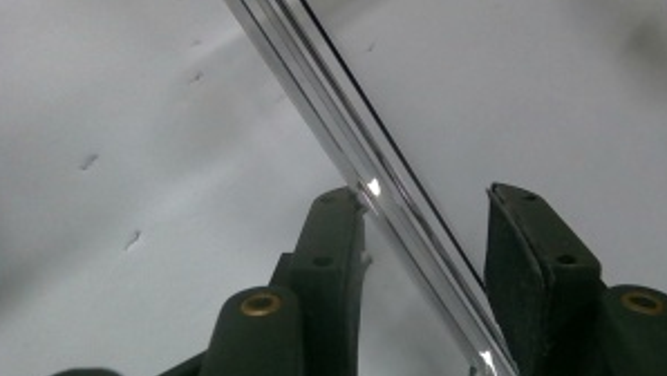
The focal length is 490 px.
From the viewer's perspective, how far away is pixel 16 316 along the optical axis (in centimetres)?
11.3

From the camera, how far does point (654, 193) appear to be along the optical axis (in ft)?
0.527

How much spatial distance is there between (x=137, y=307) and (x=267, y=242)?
34 millimetres

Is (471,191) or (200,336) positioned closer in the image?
(200,336)

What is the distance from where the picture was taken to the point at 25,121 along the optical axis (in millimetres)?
125

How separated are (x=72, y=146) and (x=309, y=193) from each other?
59mm

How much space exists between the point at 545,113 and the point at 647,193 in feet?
0.154

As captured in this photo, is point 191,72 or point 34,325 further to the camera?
point 191,72

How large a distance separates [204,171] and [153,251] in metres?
0.024

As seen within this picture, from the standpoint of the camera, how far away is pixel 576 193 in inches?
5.99

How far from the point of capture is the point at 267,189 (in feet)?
0.433

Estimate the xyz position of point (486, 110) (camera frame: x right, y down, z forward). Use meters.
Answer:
(0.050, -0.025, 0.154)

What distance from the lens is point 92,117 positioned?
5.05 inches

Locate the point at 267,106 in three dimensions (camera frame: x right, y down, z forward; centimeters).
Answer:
(-1.8, -2.3, 13.8)

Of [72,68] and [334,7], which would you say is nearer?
[72,68]

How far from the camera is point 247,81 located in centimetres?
13.9

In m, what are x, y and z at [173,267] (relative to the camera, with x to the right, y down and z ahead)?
(-0.039, 0.019, 0.122)

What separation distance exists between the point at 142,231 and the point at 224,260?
0.021m

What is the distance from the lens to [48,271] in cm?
11.6

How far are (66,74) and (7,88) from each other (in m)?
0.013

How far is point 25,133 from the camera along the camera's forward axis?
0.407 feet
